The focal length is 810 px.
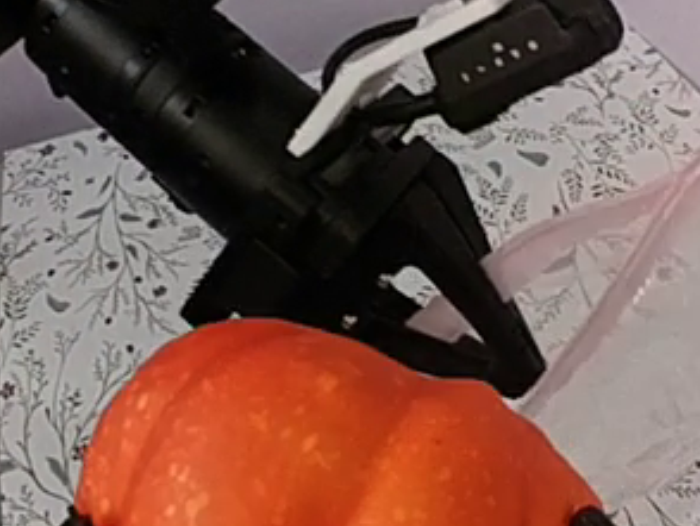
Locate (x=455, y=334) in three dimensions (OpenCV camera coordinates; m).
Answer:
(0.035, 0.024, 0.271)

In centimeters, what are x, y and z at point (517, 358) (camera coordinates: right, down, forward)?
(5.4, 3.1, 25.7)

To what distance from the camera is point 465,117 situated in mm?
213

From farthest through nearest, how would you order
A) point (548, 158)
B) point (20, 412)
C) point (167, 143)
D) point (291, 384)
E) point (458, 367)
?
1. point (548, 158)
2. point (20, 412)
3. point (458, 367)
4. point (167, 143)
5. point (291, 384)

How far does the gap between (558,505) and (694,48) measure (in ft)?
2.554

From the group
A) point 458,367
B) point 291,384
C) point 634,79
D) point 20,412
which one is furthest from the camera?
point 634,79

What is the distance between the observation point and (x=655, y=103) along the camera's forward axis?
0.760 meters

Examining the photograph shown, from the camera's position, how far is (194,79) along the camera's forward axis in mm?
240

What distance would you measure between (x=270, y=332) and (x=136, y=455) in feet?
0.072

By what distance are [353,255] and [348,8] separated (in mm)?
698

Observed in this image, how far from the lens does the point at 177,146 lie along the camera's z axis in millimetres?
241

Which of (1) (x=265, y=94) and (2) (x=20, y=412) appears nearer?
(1) (x=265, y=94)

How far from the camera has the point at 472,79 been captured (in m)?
0.206

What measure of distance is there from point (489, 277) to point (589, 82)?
607 millimetres

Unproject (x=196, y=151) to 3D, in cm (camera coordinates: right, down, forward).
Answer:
(-4.6, -3.3, 23.9)

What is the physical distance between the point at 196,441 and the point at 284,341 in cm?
1.6

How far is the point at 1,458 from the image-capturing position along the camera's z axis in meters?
0.554

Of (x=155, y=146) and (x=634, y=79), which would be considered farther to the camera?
(x=634, y=79)

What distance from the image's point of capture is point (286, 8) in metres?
0.849

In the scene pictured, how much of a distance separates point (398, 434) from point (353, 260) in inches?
6.01

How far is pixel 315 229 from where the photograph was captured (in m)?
0.220

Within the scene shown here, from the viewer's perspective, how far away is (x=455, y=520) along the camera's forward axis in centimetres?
8.0

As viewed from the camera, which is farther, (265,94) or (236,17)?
(236,17)
